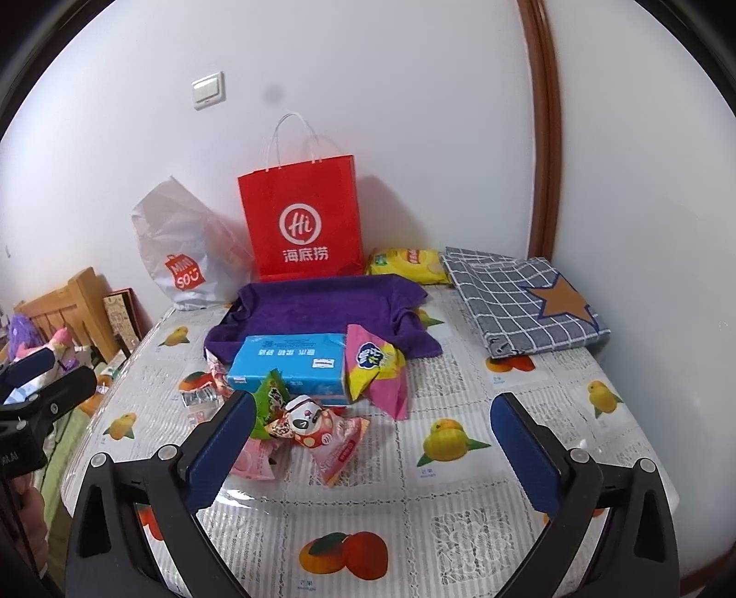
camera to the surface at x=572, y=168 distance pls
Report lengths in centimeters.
It's about 45.9 cm away.
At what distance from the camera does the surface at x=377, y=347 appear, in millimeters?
I'd estimate 344 mm.
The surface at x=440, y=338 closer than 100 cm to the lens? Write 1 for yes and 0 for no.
1
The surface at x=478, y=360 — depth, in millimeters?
393 mm from the camera.
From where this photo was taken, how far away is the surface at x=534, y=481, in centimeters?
6.4 cm.
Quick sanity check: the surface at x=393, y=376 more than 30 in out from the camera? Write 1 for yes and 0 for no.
0
